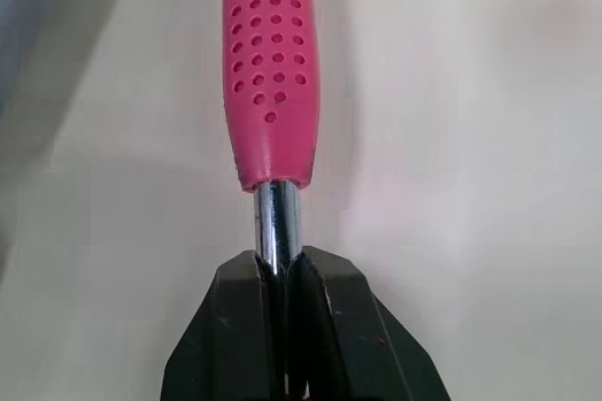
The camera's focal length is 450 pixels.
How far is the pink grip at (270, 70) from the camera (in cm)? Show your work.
True size: about 2.2 cm
Opposite edges: (223, 71), (318, 70)
Size in the image = sqrt((318 - 223)^2 + (71 - 70)^2) = 95 px
Distance from the camera = focal length * true size / size in the image = 450 * 2.2 / 95 = 10.4 cm
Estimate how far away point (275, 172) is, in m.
0.094
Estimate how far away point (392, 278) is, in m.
0.120
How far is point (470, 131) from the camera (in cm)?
13.3
